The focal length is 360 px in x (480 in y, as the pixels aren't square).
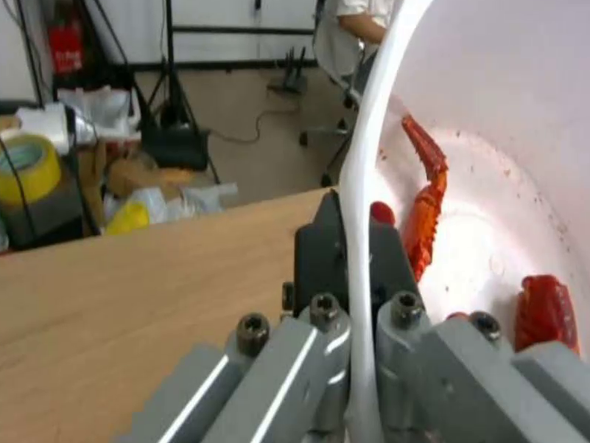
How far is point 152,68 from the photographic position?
2.727 metres

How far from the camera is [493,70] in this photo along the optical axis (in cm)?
20.5

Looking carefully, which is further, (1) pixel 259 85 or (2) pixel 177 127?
(1) pixel 259 85

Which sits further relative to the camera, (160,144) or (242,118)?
(242,118)

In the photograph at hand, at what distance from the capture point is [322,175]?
89.89 inches

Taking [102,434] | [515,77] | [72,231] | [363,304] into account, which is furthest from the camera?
[72,231]

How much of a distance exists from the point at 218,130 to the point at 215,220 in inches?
73.63

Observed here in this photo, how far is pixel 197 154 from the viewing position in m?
1.988

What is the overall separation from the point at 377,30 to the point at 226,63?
60.77 inches

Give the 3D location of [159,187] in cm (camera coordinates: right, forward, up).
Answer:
(-63.6, 170.6, 12.1)

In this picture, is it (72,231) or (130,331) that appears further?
(72,231)

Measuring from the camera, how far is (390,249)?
12.4 centimetres

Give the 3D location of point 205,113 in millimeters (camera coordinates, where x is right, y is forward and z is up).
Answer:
(-620, 2525, 570)

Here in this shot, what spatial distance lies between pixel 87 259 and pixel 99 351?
13.3cm

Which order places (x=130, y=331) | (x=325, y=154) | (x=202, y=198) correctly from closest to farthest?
1. (x=130, y=331)
2. (x=202, y=198)
3. (x=325, y=154)

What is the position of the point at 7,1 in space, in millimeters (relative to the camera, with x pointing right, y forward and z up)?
(-1007, 1276, 580)

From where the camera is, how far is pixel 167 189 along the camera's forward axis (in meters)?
1.740

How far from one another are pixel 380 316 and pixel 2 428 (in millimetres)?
466

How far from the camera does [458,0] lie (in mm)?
169

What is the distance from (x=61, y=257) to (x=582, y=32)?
624mm

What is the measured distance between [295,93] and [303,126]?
1.308 feet

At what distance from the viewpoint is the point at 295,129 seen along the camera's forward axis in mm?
2616

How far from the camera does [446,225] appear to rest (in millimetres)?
218
